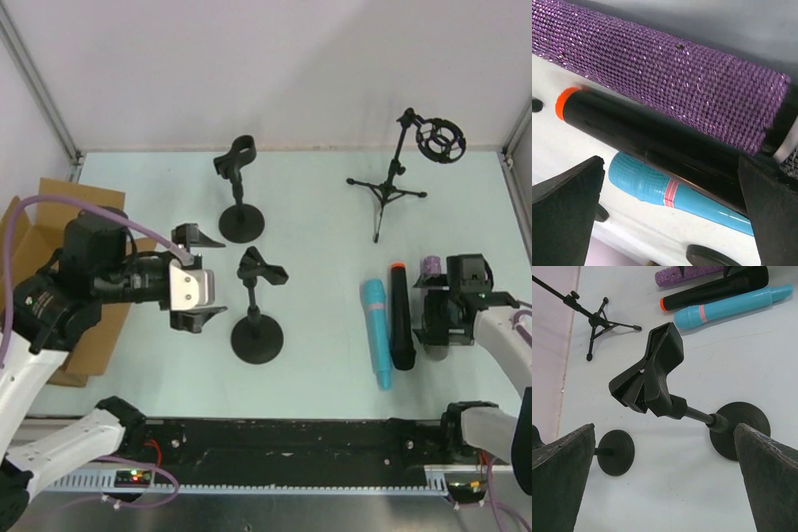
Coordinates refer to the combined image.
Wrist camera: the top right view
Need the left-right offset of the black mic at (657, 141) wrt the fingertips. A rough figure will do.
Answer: Left: 1 centimetre
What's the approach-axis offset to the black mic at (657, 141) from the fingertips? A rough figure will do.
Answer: Approximately 2 centimetres
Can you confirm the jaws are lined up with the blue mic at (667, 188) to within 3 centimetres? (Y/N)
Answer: N
